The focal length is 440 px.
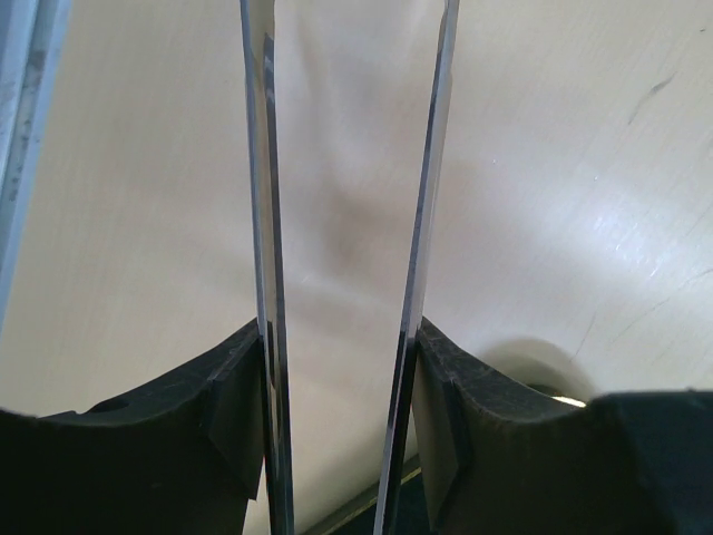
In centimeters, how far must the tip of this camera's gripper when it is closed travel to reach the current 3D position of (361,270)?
4.9

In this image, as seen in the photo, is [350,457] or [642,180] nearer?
[642,180]

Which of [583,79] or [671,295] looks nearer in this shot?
[583,79]

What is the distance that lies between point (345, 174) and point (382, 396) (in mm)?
108

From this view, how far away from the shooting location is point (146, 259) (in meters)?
0.203

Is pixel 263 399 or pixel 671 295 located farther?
pixel 671 295

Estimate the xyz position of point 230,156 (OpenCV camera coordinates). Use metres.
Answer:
(-0.055, -0.050, 0.184)

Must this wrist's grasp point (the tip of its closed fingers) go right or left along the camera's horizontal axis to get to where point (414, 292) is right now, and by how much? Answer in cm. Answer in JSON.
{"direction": "right", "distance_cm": 3.1}

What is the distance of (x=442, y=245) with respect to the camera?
0.188 metres

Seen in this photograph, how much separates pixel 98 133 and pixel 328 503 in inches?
8.55

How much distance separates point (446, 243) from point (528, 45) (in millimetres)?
81

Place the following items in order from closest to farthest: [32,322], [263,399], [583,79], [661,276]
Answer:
[263,399] → [583,79] → [661,276] → [32,322]

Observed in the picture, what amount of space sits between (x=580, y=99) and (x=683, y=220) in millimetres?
66

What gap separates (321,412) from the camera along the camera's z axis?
22.1 cm

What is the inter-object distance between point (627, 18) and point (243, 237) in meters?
0.172

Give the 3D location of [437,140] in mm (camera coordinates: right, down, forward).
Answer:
(31, -53, 173)

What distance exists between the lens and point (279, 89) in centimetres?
17.3

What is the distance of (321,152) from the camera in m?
0.180

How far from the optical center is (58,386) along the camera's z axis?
0.761 feet

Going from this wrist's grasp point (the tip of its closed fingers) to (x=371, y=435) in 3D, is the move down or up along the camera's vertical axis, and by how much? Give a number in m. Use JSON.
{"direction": "down", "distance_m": 0.066}

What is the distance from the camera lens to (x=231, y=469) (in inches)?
3.61

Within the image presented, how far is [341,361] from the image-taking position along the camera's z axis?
0.211m

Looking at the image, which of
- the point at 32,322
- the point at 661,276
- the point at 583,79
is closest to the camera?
the point at 583,79

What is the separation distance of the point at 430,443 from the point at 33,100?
0.212 m

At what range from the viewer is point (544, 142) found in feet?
0.561

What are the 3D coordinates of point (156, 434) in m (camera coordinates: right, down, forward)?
(-0.028, 0.022, 0.060)

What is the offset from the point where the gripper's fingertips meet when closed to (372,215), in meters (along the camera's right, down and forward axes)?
(0.011, -0.041, 0.037)
